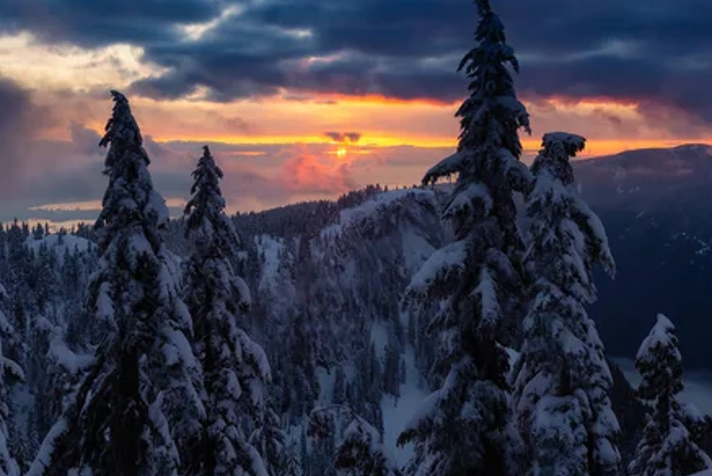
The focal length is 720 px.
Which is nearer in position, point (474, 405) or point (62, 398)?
point (474, 405)

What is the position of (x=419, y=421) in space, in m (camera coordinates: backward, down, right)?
(-16.77, 4.23, 1.46)

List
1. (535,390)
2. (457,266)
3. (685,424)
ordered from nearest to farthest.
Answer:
(457,266) → (535,390) → (685,424)

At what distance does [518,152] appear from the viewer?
680 inches

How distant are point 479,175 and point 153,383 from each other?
31.1 ft

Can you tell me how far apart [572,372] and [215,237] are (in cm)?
1053

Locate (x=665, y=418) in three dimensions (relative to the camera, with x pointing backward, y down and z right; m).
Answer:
(-25.36, 6.17, 10.60)

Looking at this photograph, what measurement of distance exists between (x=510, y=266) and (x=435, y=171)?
9.12ft

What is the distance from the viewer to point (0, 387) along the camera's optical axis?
1278 cm

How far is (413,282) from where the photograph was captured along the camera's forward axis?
16.1 metres

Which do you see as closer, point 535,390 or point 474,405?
point 474,405

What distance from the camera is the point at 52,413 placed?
850 inches

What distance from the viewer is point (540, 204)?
18.8 metres

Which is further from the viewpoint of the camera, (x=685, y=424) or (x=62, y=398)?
(x=685, y=424)

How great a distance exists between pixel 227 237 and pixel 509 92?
9212mm

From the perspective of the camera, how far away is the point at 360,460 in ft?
64.6

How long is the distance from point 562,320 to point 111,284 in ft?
36.7

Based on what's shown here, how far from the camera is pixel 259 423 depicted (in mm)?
23814

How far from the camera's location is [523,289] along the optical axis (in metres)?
17.1

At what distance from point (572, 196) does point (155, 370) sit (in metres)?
11.4

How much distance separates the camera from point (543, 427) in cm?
1869

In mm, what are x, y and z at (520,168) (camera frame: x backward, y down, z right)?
(-16445, -1578, 3730)

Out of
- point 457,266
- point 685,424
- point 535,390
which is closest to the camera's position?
point 457,266
